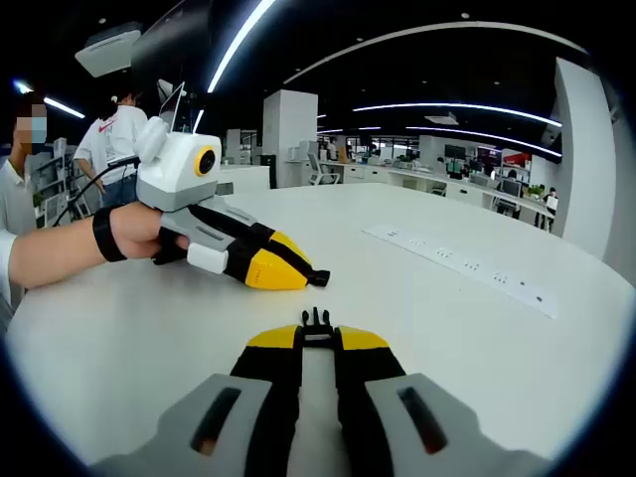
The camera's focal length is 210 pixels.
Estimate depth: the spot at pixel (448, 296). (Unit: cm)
~15.6 centimeters
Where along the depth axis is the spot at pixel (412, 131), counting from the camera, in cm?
~452.8 centimeters
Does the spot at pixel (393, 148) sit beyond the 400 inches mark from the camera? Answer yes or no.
no
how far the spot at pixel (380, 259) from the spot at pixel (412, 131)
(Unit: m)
~5.626 meters
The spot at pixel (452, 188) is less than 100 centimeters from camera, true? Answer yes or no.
no
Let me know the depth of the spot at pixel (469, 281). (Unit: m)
~0.175 meters
